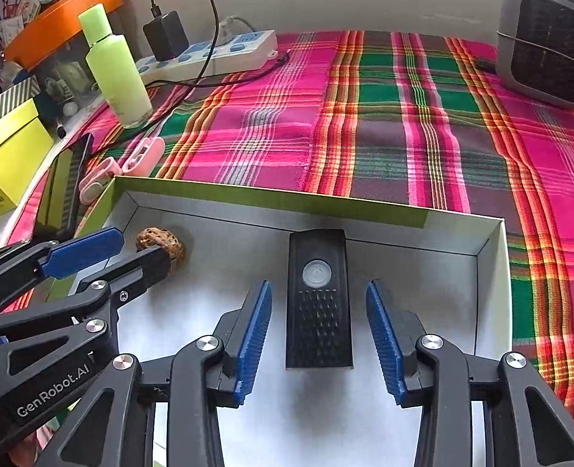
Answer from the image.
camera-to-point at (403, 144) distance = 18 cm
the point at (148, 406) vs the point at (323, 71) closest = the point at (148, 406)
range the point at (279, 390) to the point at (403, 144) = 17 cm
